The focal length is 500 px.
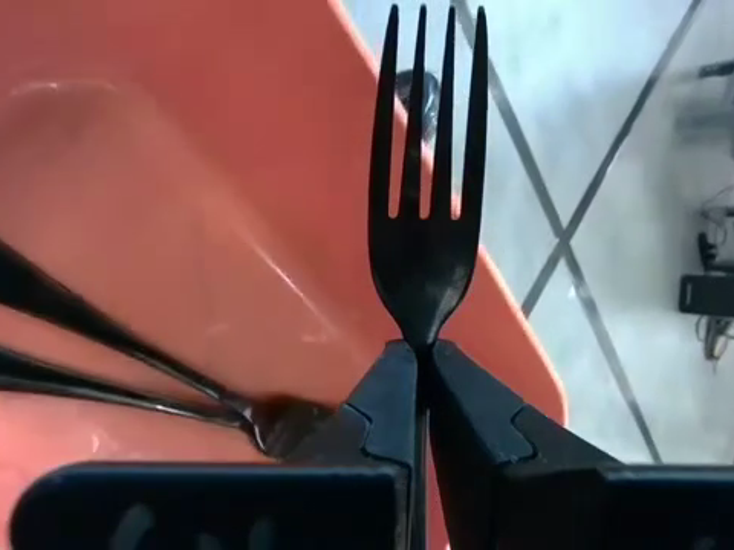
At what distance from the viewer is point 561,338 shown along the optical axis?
81.06 inches

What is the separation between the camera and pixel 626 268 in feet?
8.011

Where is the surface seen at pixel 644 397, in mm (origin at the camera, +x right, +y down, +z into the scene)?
(1568, 696, 2735)

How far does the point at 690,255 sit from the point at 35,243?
3635 millimetres

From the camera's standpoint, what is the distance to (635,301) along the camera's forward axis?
2544 millimetres

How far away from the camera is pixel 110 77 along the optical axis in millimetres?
127

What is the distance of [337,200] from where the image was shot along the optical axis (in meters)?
0.144

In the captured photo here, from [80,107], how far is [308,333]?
103 millimetres

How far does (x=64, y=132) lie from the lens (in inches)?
5.06

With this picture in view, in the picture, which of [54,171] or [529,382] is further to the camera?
[529,382]

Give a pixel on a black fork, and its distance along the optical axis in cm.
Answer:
[424,263], 10.3 cm

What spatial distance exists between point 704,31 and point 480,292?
12.270 feet

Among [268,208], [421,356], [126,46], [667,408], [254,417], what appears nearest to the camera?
[421,356]

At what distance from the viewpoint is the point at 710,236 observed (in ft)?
10.615

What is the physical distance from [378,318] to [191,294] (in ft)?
0.214

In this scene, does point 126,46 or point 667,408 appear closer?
point 126,46

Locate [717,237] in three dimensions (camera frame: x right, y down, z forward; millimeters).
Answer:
(2382, -254, 3275)

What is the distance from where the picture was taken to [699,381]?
10.999ft
